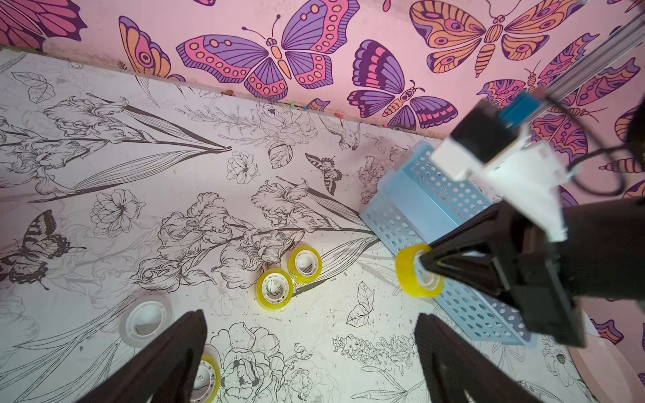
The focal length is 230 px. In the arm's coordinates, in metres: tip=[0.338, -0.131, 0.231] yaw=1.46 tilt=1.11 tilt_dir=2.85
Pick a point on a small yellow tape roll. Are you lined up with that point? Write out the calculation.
Small yellow tape roll: pixel (310, 259)
Spot straight below the gripper: (249, 351)
Offset right in the picture ~ 0.072 m
Offset up in the picture ~ 0.111 m
Picture right, in the arm's axes = (cos(yaw), sin(yaw)) = (cos(1.46), sin(1.46)) = (0.111, 0.994)
Picture up, in the arm's axes = (-sin(yaw), cos(yaw)) = (-0.994, 0.111)
Move = offset right * picture right + offset up * picture up = 0.072 * (0.111, 0.994) + 0.111 * (-0.994, 0.111) = (-0.102, 0.084) m
New position = tip + move = (0.338, -0.131) + (-0.102, 0.084) = (0.236, -0.047) m
Distance to move = sqrt((-0.102)**2 + 0.084**2) = 0.132 m
Lined up (within 0.02 m)? 0.132 >= 0.02, so no
